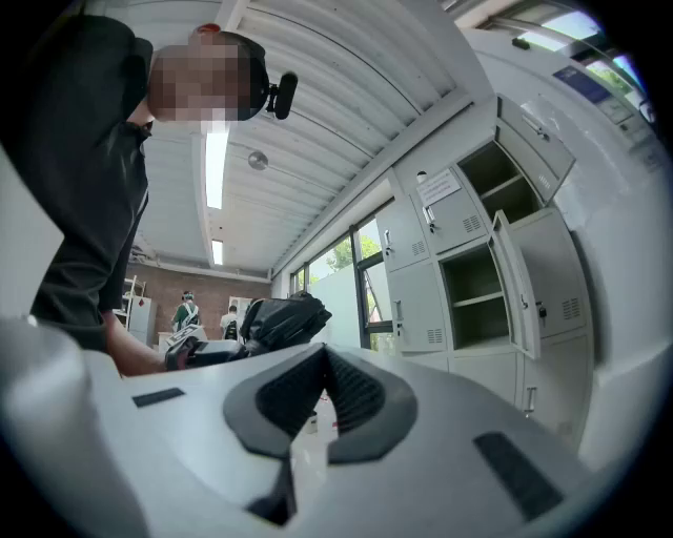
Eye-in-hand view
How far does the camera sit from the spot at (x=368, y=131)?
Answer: 140.0 centimeters
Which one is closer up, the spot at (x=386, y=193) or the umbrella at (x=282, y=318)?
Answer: The umbrella at (x=282, y=318)
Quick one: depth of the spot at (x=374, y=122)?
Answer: 128.9 centimeters
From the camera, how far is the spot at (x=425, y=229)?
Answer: 77.7 centimeters
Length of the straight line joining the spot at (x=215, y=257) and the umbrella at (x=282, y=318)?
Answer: 399.3 centimeters
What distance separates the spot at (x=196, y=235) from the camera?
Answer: 278.5 centimeters
